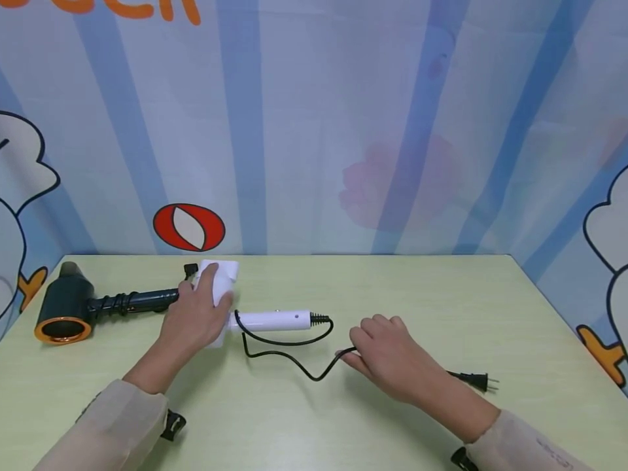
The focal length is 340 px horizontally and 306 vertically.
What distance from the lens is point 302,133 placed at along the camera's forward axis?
22.00 inches

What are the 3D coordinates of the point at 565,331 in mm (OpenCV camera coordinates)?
(456, 194, 641)

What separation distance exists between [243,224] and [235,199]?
0.226 feet

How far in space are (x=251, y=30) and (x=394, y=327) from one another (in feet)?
1.58

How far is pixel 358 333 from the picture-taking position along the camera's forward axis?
0.47 m

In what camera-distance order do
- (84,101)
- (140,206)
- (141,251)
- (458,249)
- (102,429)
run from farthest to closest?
(458,249), (141,251), (140,206), (84,101), (102,429)

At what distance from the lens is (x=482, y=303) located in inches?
26.68

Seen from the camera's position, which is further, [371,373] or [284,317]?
[284,317]

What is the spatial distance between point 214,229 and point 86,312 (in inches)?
10.71

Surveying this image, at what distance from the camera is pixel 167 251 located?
2.339ft

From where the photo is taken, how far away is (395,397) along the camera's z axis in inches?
16.43

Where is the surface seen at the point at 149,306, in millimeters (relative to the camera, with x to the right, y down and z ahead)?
(-288, 137, 579)

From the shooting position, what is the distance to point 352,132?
22.26 inches

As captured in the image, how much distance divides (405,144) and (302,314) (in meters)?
0.35

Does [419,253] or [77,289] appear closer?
[77,289]

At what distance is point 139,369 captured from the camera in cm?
39.4

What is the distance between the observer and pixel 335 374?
53.3 cm

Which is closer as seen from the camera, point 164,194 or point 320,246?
point 164,194

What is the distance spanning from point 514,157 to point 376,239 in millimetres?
303

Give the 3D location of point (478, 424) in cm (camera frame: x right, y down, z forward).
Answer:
(17.9, 22.8, 37.9)

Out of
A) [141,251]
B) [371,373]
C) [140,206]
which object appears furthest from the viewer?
[141,251]

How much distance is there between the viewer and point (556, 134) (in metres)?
0.59

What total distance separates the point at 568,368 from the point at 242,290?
1.889 feet
